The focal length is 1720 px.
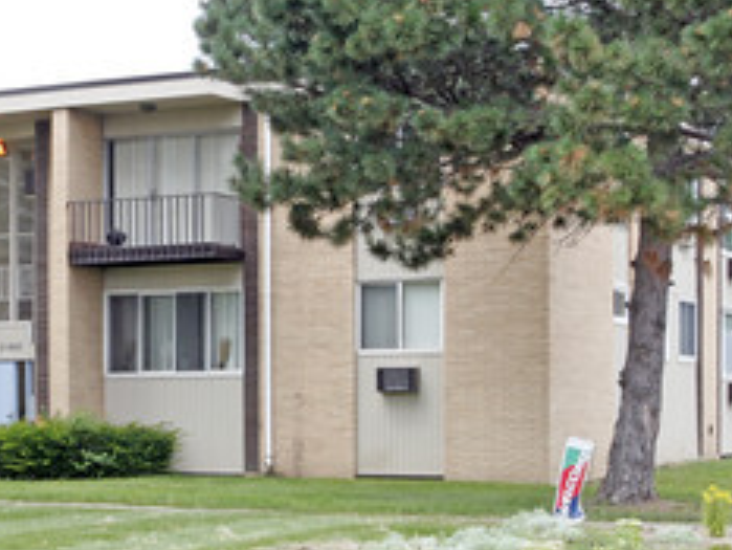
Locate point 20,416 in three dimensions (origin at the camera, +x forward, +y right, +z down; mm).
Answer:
(31788, -6471, 2658)

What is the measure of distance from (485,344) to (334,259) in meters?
2.95

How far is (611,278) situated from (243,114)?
6904mm

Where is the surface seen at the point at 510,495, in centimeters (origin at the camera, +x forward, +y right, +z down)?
(2396, 195, 301)

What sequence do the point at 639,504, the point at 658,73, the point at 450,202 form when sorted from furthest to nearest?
the point at 450,202 → the point at 639,504 → the point at 658,73

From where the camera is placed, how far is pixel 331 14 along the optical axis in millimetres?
19576

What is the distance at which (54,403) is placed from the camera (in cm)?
2947

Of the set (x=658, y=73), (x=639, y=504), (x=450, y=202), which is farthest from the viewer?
(x=450, y=202)

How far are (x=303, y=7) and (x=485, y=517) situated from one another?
20.4ft

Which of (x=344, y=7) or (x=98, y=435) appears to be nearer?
(x=344, y=7)

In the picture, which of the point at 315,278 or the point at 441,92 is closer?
the point at 441,92

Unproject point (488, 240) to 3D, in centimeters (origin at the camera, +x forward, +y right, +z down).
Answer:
(2780, 191, -54)

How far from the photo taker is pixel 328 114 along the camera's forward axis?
19906 mm

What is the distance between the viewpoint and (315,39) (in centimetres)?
1959

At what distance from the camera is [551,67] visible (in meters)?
18.8

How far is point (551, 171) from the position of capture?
1784 cm

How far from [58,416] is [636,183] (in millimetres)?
14136

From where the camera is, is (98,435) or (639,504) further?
(98,435)

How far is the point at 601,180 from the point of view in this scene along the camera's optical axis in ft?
60.0

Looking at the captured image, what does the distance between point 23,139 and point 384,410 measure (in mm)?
8622

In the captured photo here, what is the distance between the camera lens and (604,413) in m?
29.7

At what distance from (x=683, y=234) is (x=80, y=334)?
44.7 ft

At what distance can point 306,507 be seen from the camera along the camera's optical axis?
2147 cm
